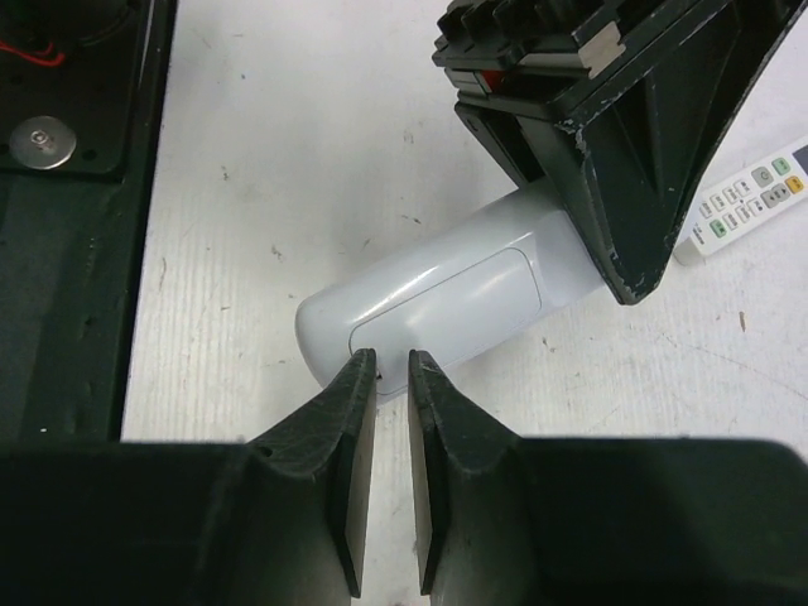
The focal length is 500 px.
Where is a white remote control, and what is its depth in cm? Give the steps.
Position in the image: (727, 208)
Opposite edges: (730, 178), (757, 225)
Size in the image = sqrt((757 - 730)**2 + (225 - 178)**2) = 54 px
Physical size ~ 3.3 cm
Distance = focal length * physical size / size in the image = 500 * 3.3 / 54 = 30.6 cm
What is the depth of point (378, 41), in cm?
30.8
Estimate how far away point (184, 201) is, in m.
0.26
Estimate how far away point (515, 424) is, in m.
0.26
